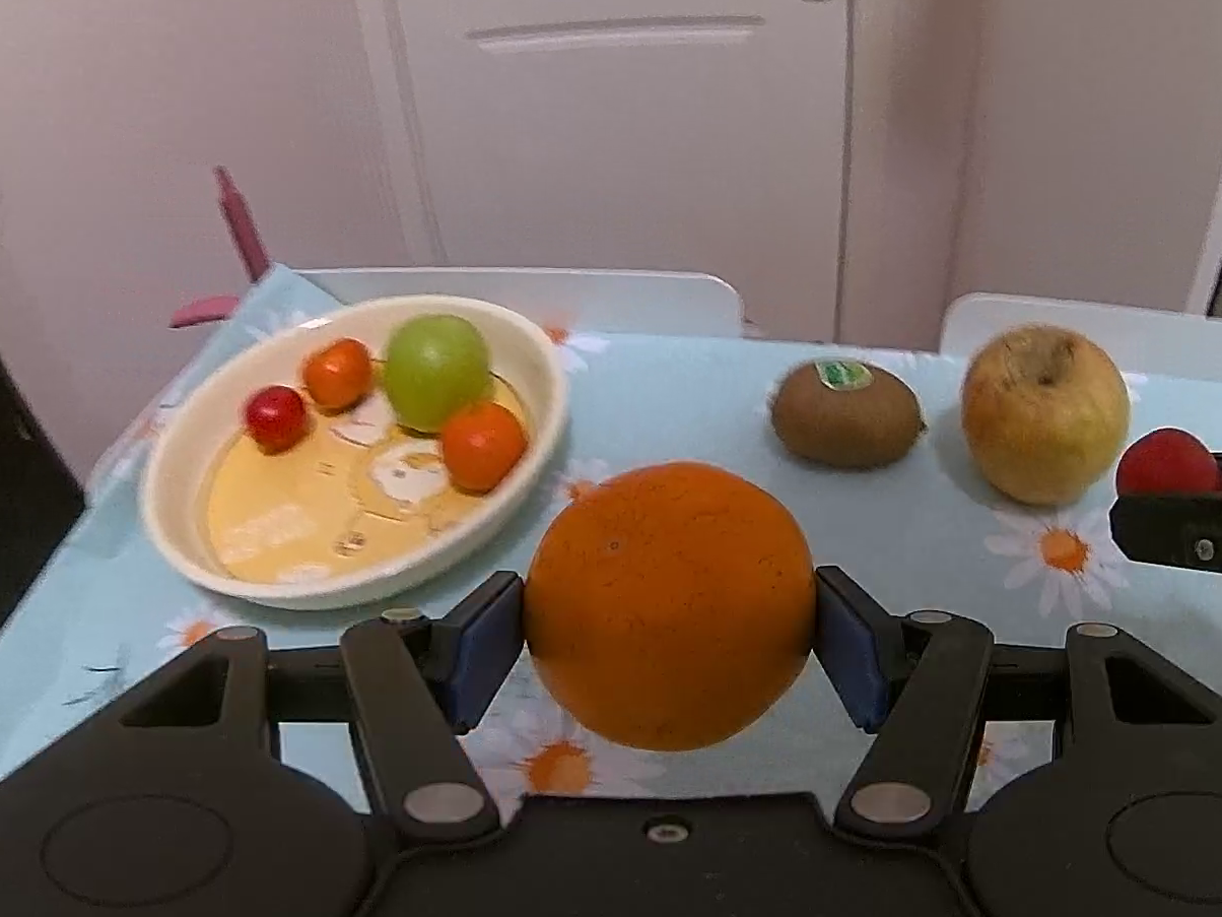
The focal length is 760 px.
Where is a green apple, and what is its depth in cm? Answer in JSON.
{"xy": [437, 363], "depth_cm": 31.9}
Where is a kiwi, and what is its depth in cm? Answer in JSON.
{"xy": [838, 412], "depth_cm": 29.9}
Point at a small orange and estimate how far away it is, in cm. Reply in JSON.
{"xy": [483, 440], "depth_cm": 29.3}
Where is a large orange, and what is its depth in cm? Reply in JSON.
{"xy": [669, 591], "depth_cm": 12.5}
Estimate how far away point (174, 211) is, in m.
0.794
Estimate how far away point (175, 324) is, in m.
0.561
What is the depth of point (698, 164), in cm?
121.6
